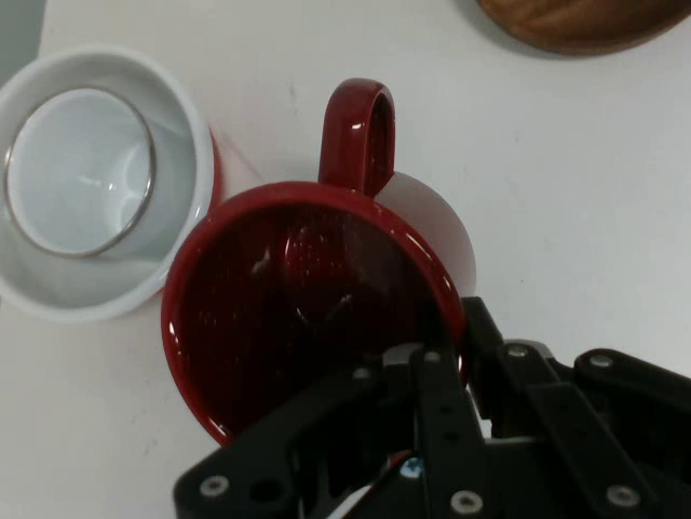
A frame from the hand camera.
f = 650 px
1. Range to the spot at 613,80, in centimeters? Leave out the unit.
33.2
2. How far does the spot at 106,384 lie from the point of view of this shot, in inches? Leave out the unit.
15.1
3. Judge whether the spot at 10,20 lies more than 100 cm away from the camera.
No.
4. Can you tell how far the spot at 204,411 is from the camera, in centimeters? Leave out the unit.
20.4
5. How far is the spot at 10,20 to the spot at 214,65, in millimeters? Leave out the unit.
156
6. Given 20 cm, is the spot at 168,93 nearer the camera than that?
No.
